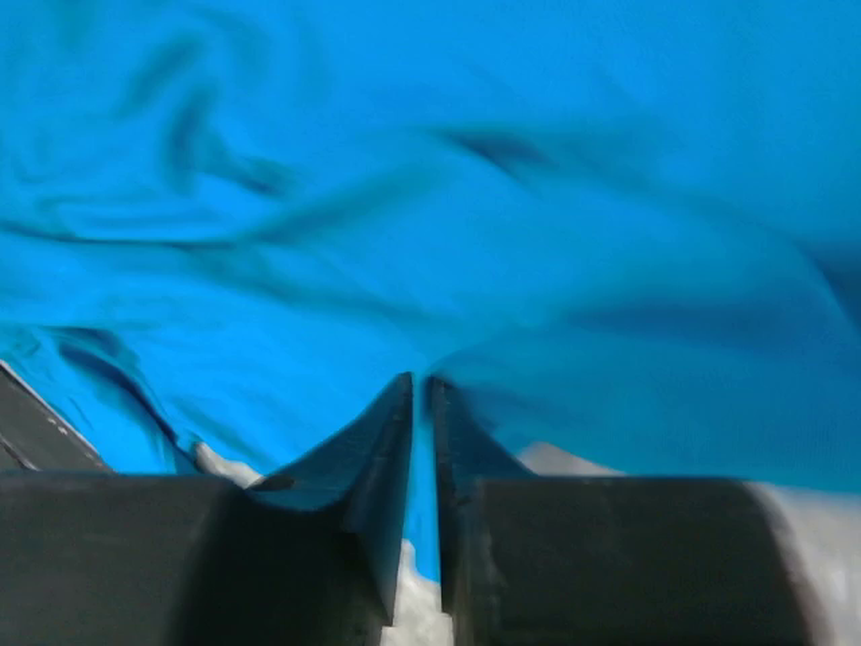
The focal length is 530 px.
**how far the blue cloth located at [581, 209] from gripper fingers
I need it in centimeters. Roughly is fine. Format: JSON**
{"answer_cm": 7}

